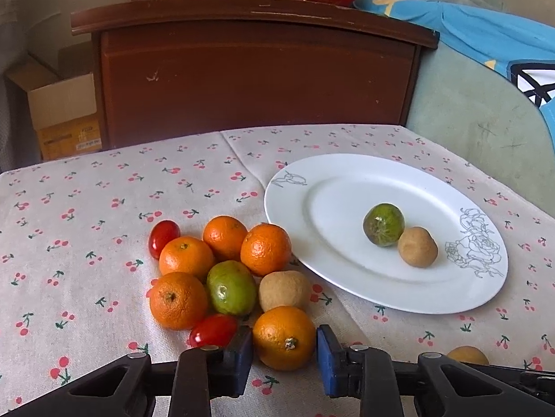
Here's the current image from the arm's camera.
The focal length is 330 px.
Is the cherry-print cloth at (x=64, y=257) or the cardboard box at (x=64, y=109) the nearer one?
the cherry-print cloth

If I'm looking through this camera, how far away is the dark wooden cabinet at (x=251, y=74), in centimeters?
approx. 36.5 centimeters

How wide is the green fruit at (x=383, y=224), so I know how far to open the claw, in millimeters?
approx. 29 millimeters

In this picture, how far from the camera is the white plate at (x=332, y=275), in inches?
approx. 7.6 inches

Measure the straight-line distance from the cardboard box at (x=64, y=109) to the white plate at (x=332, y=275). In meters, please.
approx. 0.481 meters

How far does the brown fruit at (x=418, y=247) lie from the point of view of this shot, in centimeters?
approx. 20.9 centimeters

